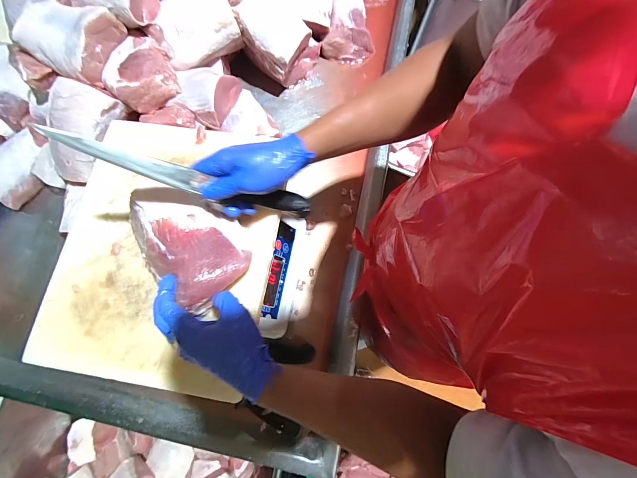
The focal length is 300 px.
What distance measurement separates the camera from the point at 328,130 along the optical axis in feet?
1.158

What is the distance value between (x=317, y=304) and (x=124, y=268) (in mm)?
333

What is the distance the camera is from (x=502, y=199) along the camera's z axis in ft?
0.568

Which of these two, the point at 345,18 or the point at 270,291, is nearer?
the point at 270,291

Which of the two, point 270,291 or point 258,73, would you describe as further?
point 258,73

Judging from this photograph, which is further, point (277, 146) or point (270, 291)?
point (270, 291)

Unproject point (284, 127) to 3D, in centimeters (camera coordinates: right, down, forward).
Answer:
(-7.8, -25.4, 68.6)

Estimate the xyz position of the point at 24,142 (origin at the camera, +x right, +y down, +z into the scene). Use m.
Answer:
(-0.631, -0.207, 0.644)

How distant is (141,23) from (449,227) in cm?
67.4

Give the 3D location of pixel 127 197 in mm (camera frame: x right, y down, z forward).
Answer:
(-294, -63, 462)

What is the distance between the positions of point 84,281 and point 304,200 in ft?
1.095

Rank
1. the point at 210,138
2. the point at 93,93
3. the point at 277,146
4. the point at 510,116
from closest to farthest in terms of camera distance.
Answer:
1. the point at 510,116
2. the point at 277,146
3. the point at 210,138
4. the point at 93,93

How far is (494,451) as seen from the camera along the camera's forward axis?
0.734 ft

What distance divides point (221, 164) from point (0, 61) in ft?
2.257

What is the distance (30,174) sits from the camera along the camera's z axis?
64.5 cm

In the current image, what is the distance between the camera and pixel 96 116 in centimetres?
53.7

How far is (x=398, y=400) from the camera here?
1.099ft

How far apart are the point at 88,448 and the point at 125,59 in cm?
107.3

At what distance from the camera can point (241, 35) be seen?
62.6cm

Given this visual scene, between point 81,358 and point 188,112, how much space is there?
0.447m

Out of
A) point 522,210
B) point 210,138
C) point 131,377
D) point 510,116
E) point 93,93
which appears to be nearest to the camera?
point 522,210

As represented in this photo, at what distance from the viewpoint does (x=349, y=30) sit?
69.5 centimetres

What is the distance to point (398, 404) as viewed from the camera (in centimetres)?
33.1
